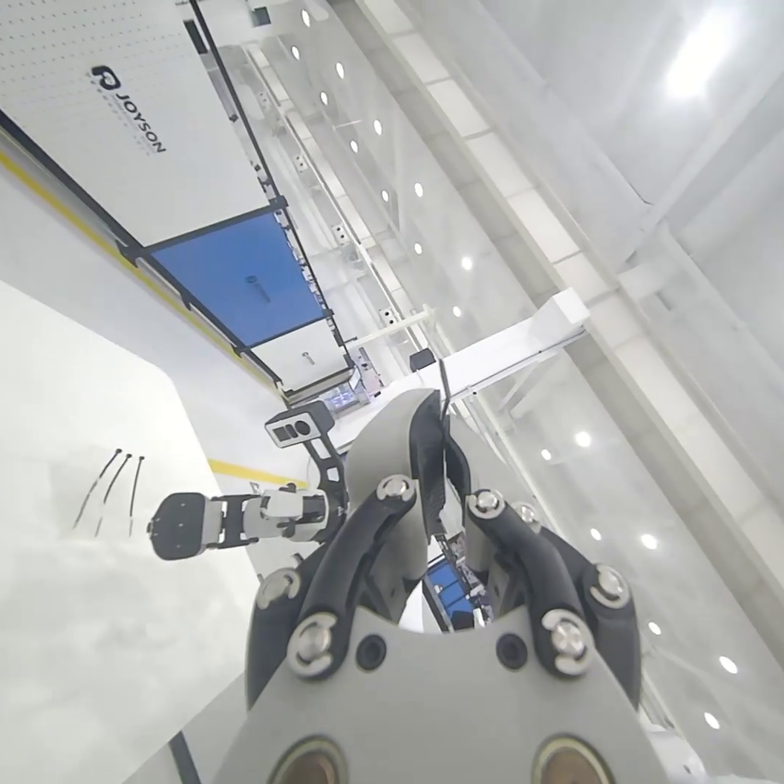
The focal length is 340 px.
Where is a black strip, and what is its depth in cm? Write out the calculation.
Position in the image: (222, 224)
Opposite edges: (149, 252), (285, 201)
Apparent span = √((285 - 149)² + (252 - 201)²) = 145 px
Actual span ≈ 83.2 cm
Distance from the camera = focal length × actual span / apparent span = 340 × 83.2 / 145 = 195.1 cm
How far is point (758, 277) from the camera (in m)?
2.146
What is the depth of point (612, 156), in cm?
263.2
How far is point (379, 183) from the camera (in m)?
5.239
